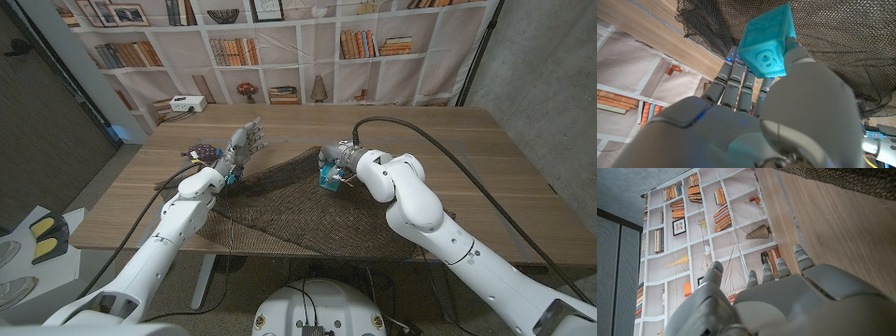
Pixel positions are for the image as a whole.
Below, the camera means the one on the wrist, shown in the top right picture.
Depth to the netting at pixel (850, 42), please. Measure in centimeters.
~18.6 cm.
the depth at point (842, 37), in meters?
~0.183 m.
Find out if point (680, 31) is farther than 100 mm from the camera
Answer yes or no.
Yes.
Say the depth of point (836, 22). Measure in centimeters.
~16.9 cm.
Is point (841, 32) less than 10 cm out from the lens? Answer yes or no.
No.
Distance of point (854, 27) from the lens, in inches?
~6.6 in.
